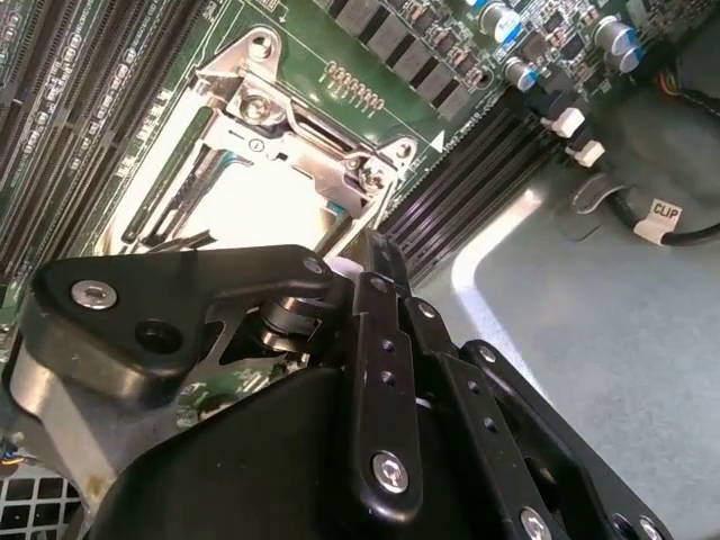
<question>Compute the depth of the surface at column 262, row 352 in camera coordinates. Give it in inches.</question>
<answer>Approximately 4.1 in</answer>
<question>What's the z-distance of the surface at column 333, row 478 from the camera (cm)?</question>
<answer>Approximately 6.3 cm</answer>
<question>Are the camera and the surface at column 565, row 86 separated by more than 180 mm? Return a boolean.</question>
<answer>False</answer>
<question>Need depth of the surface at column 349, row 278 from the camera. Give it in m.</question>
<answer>Approximately 0.121 m</answer>
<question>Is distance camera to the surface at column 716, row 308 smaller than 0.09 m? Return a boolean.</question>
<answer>False</answer>
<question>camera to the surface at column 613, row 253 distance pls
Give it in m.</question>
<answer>Approximately 0.157 m</answer>
